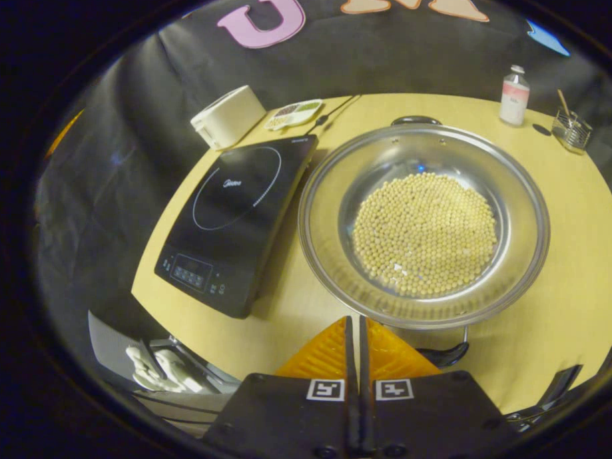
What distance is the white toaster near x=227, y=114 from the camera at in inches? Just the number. 19.3
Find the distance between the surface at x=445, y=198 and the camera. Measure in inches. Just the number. 8.8
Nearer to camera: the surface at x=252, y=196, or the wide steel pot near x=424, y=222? wide steel pot near x=424, y=222
